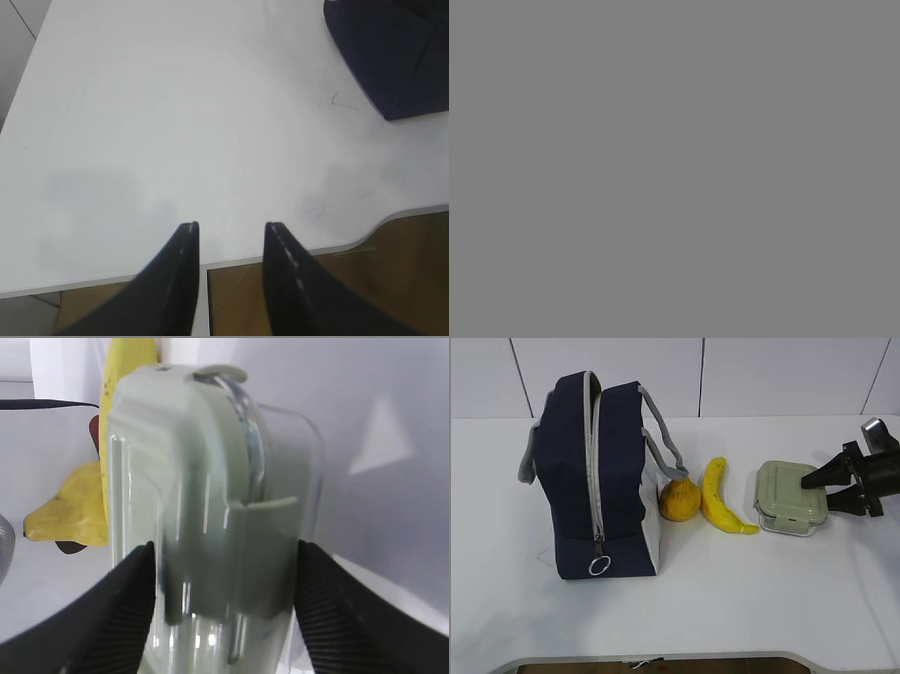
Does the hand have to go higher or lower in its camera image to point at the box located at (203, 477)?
Up.
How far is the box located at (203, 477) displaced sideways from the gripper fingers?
Left by 0.005 metres.
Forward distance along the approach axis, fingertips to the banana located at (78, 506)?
Approx. 0.144 metres.
